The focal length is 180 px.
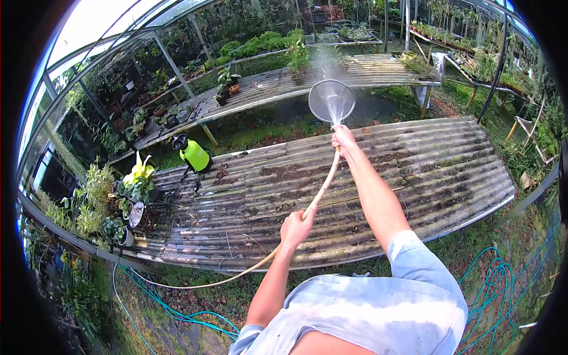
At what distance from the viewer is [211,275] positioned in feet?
4.61

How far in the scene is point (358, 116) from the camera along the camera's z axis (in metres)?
2.02

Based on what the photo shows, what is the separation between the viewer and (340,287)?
1.213ft

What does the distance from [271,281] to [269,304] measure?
0.06m

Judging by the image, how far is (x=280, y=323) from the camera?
0.24m

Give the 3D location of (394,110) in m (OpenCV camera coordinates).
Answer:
(1.333, -0.947, 2.032)

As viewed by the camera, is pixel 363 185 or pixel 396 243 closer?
pixel 396 243

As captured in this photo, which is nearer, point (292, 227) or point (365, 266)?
point (292, 227)

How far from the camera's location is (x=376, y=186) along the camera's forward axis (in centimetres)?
42.4

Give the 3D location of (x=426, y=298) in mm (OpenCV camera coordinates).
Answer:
(183, 162, 162)

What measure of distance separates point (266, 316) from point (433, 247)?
1560 mm

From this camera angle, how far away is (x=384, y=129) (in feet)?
4.21

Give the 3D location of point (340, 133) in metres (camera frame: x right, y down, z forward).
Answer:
(0.145, -0.151, 0.549)

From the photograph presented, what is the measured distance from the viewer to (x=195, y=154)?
123.8 centimetres

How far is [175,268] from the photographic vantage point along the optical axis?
1.43m

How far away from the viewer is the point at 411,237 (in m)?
0.28

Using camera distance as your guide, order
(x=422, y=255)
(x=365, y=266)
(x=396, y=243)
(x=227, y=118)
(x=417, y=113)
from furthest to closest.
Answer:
(x=227, y=118), (x=417, y=113), (x=365, y=266), (x=396, y=243), (x=422, y=255)

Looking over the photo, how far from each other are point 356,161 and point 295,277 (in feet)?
3.96

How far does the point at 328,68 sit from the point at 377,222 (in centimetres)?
178.3

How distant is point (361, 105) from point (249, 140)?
4.910ft

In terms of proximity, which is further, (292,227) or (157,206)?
(157,206)

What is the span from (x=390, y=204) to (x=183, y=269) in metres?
1.89

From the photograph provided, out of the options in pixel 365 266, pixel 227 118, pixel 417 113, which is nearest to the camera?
pixel 365 266
